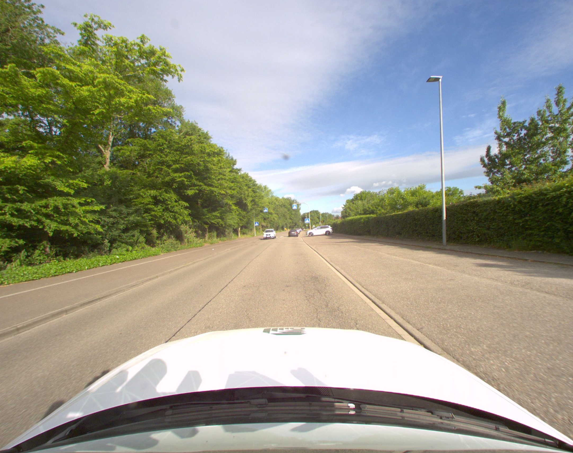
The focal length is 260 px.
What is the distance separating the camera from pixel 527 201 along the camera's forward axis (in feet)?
31.5

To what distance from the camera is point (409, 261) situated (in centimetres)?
921

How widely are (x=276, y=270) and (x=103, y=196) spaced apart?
12.2 metres

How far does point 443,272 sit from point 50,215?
47.1 feet

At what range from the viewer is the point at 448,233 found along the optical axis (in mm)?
14300

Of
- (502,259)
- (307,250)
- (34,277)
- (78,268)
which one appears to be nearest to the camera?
(502,259)

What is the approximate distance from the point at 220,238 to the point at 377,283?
103 ft

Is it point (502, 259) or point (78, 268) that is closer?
point (502, 259)

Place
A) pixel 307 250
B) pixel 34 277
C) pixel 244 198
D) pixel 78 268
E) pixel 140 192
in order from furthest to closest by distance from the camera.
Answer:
pixel 244 198 > pixel 140 192 > pixel 307 250 > pixel 78 268 > pixel 34 277

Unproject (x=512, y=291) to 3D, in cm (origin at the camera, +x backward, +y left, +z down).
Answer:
(-489, -421, 120)

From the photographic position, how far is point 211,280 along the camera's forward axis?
7.92m

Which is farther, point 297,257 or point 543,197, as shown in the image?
point 297,257

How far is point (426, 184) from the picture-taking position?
71.9 feet

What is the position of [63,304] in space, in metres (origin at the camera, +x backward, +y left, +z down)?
(-5.72, 5.09, 1.75)

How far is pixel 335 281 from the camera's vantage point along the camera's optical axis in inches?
278

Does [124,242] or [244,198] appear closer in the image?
[124,242]

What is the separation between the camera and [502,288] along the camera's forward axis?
519cm

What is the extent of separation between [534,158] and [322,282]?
12.0 metres

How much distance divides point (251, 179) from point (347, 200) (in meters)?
29.5

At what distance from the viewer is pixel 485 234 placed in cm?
1169

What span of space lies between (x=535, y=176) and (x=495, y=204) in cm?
279

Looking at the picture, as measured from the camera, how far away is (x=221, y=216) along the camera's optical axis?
111ft

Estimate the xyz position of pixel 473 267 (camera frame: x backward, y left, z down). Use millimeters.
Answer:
(-7297, -5192, 1140)
